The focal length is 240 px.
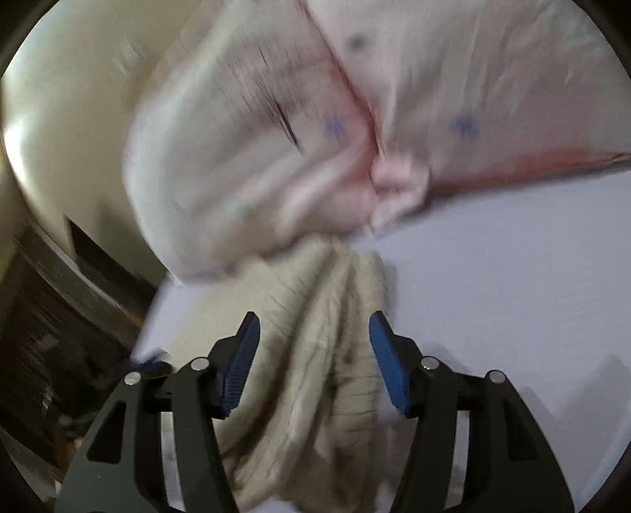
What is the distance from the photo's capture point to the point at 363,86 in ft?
0.597

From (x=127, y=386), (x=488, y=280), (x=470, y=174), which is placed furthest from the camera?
(x=470, y=174)

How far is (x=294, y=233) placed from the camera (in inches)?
10.21

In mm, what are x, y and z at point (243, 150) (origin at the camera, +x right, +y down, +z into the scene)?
(-71, -111, 224)

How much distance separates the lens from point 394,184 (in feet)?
0.672

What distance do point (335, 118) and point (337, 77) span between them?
44 millimetres

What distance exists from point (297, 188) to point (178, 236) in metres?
0.216

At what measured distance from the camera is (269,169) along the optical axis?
231mm

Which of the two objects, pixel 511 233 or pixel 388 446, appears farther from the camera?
pixel 511 233

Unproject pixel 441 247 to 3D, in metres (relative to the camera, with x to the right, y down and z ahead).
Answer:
(0.104, -0.009, 0.176)

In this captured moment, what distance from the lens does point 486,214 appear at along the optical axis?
0.162m

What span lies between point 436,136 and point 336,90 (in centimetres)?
10.3

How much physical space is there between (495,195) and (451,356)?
145 mm

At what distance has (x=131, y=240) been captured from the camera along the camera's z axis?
775mm

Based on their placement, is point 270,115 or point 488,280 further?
point 270,115

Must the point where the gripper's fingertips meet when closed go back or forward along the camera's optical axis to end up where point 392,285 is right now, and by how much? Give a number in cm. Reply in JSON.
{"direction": "forward", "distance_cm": 5.6}

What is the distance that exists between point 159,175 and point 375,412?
1.167 ft

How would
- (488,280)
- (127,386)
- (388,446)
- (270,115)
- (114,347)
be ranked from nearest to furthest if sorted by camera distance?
(127,386)
(388,446)
(488,280)
(270,115)
(114,347)

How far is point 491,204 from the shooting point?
0.535 ft

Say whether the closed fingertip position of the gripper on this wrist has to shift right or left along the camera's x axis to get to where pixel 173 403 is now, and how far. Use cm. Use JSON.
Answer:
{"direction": "left", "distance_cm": 4.4}

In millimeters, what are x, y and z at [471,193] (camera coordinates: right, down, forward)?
(145, -59, 181)

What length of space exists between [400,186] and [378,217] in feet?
0.121

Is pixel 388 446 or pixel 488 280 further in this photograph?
pixel 488 280

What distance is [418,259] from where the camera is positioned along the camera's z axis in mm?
182

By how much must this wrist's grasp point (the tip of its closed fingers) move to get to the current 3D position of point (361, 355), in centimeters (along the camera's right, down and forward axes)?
(3.0, 2.6, 1.7)

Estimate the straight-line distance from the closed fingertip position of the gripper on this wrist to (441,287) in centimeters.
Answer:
9.6

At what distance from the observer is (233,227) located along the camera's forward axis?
0.918ft
